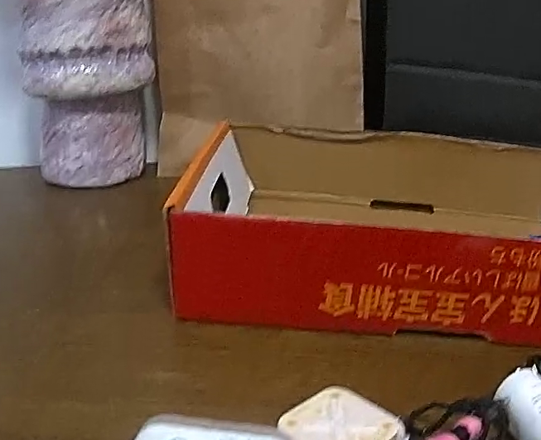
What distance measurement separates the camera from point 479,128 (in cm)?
57.8

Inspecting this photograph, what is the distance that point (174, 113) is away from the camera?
63.2 centimetres

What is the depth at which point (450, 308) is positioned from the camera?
348mm

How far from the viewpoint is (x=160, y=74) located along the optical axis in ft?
2.045

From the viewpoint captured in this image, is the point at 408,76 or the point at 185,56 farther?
the point at 185,56

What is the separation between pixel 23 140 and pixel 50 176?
122 mm

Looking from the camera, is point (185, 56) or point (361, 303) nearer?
point (361, 303)

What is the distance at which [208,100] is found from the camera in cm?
61.8

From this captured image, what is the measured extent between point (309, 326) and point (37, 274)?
0.200 m

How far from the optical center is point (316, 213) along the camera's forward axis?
546 mm

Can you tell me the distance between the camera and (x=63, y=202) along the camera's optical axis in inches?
22.01

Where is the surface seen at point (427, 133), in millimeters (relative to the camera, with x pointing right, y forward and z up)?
(152, 580, 84)

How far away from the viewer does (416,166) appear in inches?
21.67

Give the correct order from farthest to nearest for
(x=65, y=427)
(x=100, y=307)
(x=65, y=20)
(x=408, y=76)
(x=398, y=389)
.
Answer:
1. (x=408, y=76)
2. (x=65, y=20)
3. (x=100, y=307)
4. (x=398, y=389)
5. (x=65, y=427)

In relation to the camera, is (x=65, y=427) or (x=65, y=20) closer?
(x=65, y=427)

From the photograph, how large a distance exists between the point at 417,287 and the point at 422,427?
8.9cm

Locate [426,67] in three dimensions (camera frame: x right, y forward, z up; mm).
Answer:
(148, 559, 144)

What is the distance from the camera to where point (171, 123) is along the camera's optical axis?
24.88 inches

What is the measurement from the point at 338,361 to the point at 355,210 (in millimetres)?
237

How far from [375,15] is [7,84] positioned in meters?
0.416

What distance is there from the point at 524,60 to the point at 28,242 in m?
0.484

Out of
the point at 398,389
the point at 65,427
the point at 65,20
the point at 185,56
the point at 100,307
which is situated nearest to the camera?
the point at 65,427

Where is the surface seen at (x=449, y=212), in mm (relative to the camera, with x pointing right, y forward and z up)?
(166, 559, 10)
